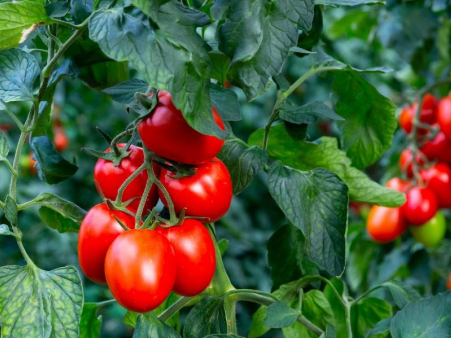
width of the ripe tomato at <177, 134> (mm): 49
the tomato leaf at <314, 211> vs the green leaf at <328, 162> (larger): green leaf
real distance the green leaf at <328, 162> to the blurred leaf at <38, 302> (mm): 303
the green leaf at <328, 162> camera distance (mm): 896
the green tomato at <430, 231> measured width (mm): 50
